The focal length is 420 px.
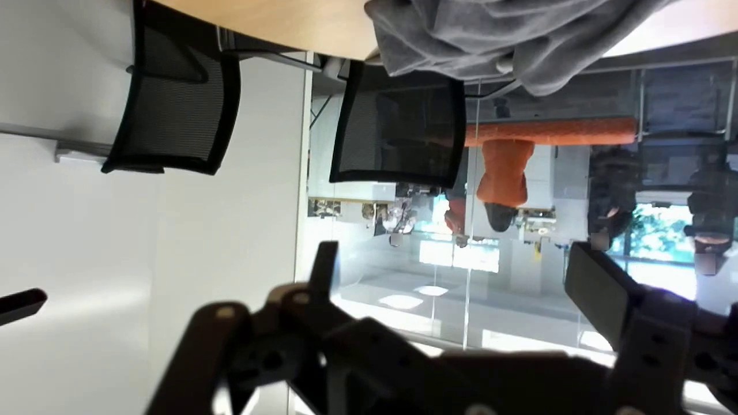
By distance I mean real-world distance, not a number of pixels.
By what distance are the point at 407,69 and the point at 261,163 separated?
142.2 cm

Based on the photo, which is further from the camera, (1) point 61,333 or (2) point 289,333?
(1) point 61,333

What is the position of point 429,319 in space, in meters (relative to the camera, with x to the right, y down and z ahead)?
(0.581, 1.144, 4.362)

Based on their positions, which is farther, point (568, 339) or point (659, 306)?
point (568, 339)

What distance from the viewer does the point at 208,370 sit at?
0.088 metres

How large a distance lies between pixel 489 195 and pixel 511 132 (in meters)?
0.545

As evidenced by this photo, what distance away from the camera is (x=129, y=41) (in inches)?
52.85

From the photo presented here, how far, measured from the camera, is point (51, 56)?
3.805 ft

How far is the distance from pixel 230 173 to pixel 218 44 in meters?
0.795

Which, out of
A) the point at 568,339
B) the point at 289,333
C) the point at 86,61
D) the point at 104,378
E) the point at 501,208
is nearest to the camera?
the point at 289,333

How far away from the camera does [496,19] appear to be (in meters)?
0.400

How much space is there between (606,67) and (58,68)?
366.2 centimetres

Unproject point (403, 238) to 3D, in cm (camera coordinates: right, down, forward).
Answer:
(32.0, 32.3, 452.4)

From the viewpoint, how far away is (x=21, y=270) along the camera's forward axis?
1189 millimetres

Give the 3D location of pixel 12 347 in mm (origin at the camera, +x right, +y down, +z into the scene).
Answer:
(-1026, 396, 1206)

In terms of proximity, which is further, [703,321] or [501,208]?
[501,208]

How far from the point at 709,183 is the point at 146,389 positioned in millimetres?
4031

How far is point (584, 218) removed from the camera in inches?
151.99

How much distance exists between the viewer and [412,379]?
79mm

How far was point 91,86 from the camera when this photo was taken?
126.5 cm

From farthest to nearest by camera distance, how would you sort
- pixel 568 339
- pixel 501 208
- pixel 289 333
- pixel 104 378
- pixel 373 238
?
pixel 373 238
pixel 568 339
pixel 501 208
pixel 104 378
pixel 289 333

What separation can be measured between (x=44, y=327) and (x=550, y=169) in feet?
12.689

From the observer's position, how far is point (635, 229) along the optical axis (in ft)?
12.019
